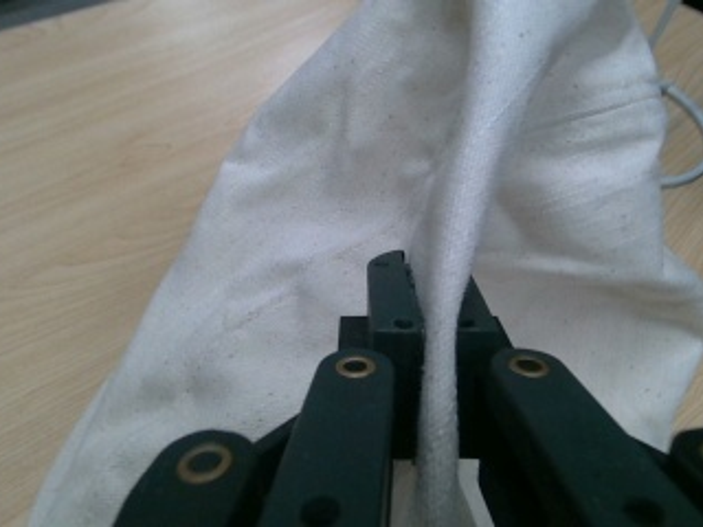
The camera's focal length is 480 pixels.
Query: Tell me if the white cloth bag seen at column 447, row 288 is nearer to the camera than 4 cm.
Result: No
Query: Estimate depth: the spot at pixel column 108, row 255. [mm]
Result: 250
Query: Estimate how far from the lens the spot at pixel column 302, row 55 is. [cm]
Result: 36.4
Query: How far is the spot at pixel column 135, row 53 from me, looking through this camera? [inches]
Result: 14.0
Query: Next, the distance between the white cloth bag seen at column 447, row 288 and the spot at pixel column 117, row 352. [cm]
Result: 18.5
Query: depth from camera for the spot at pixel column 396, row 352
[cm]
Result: 8.0
